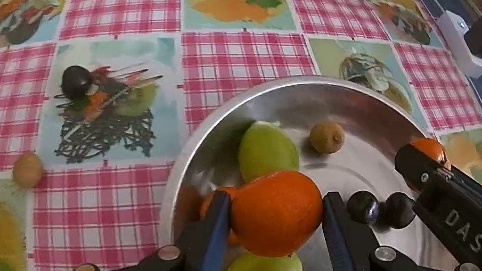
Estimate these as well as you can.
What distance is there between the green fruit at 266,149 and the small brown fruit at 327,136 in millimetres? 53
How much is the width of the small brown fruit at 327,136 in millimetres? 26
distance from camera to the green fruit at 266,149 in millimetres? 182
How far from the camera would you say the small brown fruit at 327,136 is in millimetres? 212
